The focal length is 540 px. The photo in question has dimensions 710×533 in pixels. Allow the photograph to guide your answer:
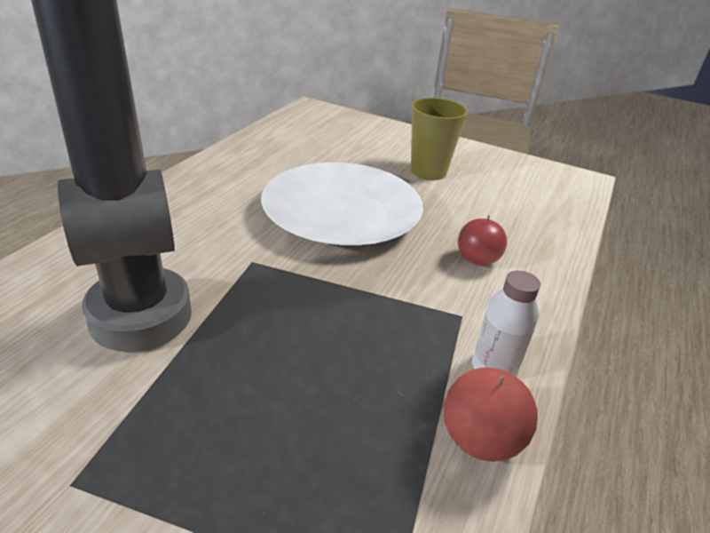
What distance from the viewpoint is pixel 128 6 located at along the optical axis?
2.34m

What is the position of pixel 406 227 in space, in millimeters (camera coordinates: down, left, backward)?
(-49, -66, -692)

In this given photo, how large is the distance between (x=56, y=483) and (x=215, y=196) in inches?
17.33

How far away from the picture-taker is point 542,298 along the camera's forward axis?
63.3 cm

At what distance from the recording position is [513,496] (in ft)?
1.41

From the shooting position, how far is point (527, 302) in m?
0.47

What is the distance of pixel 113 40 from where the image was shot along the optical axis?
16.03 inches

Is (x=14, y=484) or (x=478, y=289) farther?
(x=478, y=289)

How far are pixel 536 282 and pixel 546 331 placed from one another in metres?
0.13

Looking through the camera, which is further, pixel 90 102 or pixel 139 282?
pixel 139 282

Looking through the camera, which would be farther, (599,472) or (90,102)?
(599,472)

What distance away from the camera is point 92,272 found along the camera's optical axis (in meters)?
0.61

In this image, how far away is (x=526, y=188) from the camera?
85.3 centimetres

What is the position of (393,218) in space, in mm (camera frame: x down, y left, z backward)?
(-65, -52, -736)

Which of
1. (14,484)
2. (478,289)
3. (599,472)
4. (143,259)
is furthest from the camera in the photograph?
(599,472)

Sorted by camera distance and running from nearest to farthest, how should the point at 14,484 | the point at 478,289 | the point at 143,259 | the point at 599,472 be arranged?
1. the point at 14,484
2. the point at 143,259
3. the point at 478,289
4. the point at 599,472

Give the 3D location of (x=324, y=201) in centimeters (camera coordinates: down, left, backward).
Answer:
(-9.2, 4.3, -76.7)

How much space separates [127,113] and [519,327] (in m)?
0.38

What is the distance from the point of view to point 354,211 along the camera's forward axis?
750mm

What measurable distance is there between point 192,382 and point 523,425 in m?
0.29

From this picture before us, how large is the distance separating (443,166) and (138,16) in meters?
2.11

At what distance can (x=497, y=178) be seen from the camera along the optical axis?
0.87 metres

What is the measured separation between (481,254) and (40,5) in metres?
0.49
